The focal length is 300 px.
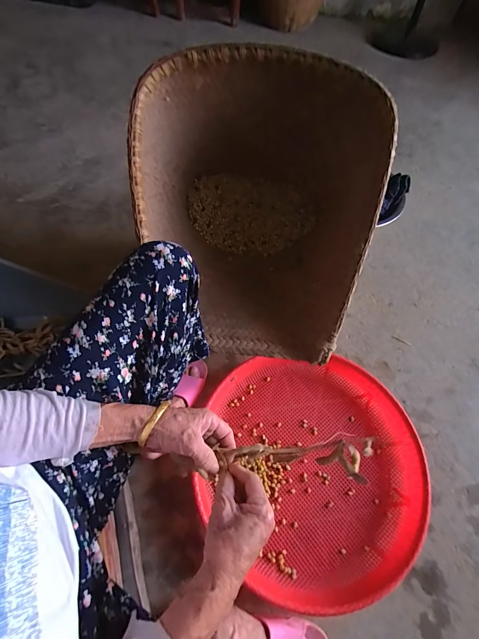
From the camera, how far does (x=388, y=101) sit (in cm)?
48.3

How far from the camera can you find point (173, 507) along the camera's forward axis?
59.9 centimetres

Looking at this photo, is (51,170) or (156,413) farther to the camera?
(51,170)

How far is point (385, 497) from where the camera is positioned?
62.1 cm

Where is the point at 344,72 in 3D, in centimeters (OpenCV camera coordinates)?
(16.6, -39.2, 48.2)

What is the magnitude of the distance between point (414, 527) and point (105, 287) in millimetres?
681

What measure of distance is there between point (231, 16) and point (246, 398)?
1751 mm

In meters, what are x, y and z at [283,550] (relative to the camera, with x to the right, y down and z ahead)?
(0.083, 0.433, 0.570)

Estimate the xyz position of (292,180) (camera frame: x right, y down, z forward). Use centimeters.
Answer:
(12.4, -32.3, 70.5)

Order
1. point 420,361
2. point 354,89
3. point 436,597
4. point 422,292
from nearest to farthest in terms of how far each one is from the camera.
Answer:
1. point 354,89
2. point 436,597
3. point 420,361
4. point 422,292

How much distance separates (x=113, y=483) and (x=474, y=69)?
2.177 m

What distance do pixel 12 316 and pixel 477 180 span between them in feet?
5.290

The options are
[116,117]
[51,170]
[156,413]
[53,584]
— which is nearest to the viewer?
[53,584]

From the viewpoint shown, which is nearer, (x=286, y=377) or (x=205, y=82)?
(x=205, y=82)

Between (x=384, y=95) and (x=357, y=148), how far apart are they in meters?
0.089

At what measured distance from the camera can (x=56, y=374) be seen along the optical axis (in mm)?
356

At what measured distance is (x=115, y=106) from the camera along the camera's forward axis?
1.166m

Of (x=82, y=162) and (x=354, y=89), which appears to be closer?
(x=354, y=89)

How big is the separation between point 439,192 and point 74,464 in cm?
133.3

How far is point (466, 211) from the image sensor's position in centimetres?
106.6

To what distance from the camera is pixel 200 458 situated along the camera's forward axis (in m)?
0.361

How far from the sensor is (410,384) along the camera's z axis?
75.0 centimetres

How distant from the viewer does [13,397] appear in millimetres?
317
